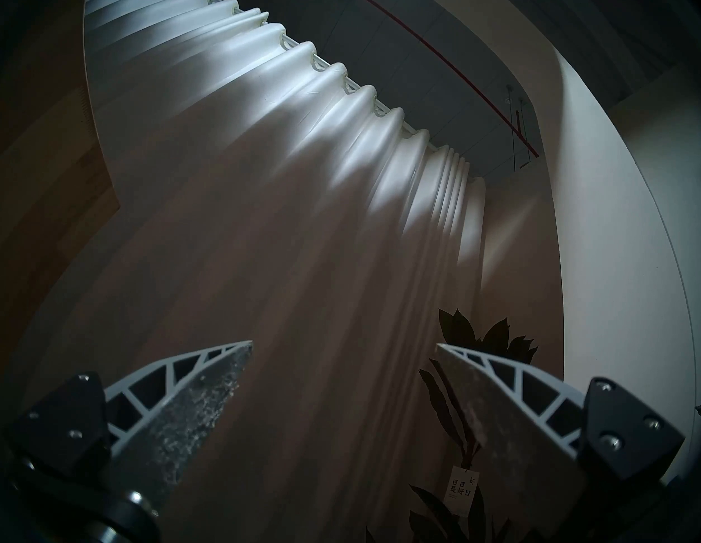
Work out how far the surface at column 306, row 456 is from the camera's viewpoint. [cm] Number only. 74.7
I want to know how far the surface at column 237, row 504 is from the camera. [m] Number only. 0.606
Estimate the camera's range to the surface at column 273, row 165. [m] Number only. 1.131
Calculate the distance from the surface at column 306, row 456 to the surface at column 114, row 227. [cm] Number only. 90.2
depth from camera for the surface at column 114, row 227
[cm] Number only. 72.9
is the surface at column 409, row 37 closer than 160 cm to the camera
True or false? false
